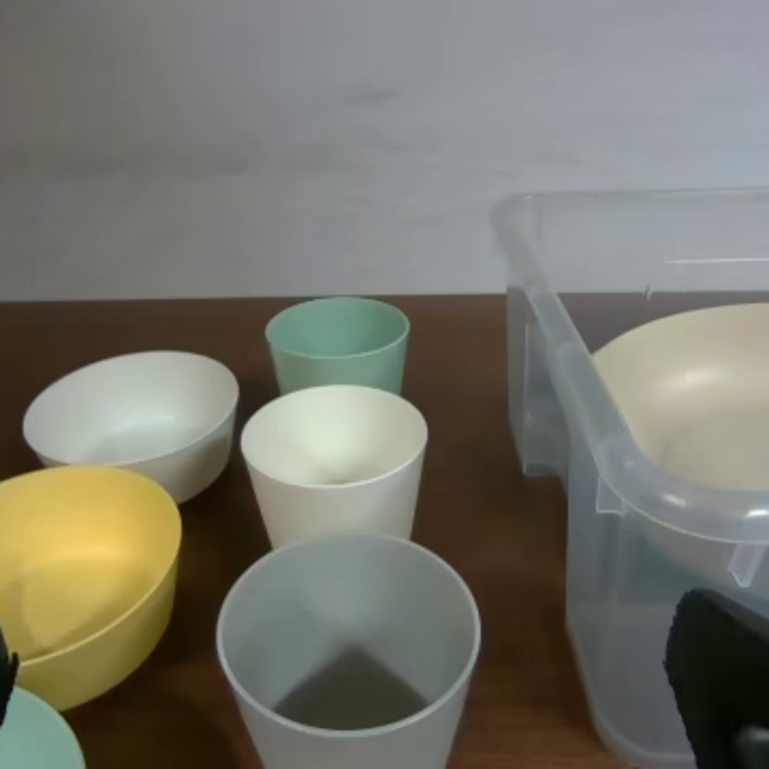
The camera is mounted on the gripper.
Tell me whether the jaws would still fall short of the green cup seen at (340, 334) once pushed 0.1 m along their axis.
Yes
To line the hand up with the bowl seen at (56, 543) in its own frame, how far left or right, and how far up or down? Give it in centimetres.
To center the bowl seen at (56, 543) on the tool axis, the gripper moves 14.4 cm left and 14.9 cm down.
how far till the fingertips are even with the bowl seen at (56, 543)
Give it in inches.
Estimated 8.0 in.
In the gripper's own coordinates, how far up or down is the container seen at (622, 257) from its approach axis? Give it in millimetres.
The gripper's vertical error to the container seen at (622, 257), expressed in its own frame, is 37 mm down.
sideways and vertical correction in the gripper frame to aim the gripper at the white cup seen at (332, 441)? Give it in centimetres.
To line the gripper up with the white cup seen at (332, 441) in its own frame, it should move 0.7 cm left and 9.7 cm down.
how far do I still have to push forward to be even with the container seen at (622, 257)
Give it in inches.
12.6 in from the fingertips.
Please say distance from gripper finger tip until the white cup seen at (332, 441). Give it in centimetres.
roughly 23.6 cm
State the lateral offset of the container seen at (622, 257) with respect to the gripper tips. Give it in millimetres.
Roughly 158 mm right for the container seen at (622, 257).
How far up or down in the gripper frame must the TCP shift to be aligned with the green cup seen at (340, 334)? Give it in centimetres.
For the arm to point straight at the green cup seen at (340, 334), its up/down shift in the gripper's own frame is 8.1 cm down.
